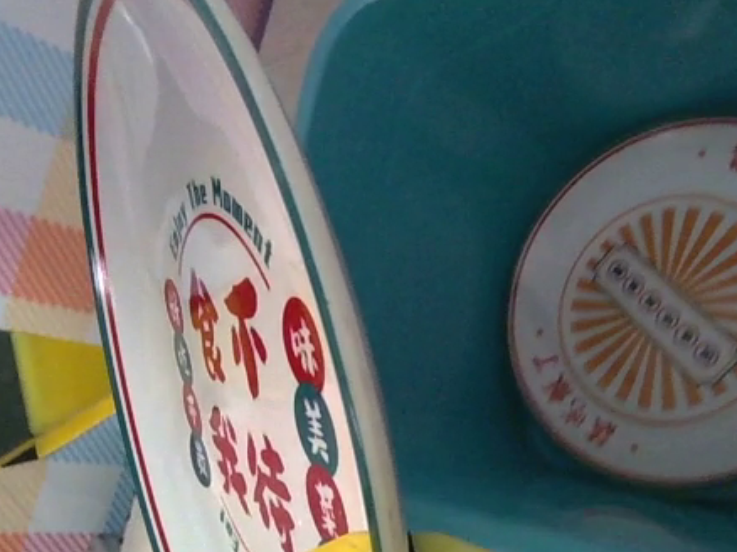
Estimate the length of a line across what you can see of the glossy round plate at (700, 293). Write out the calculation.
Real size ≈ 16.7 cm
Edges: (699, 122), (699, 487)
Size in pixels = 487 - 122 = 365 px
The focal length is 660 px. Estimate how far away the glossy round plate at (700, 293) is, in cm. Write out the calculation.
Distance from the camera = focal length · real size / size in pixels = 660 · 16.7 / 365 = 30.2 cm
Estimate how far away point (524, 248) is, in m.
0.366
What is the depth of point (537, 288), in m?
0.360
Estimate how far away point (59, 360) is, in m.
0.222
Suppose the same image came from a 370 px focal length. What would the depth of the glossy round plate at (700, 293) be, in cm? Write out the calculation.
Distance from the camera = focal length · real size / size in pixels = 370 · 16.7 / 365 = 16.9 cm
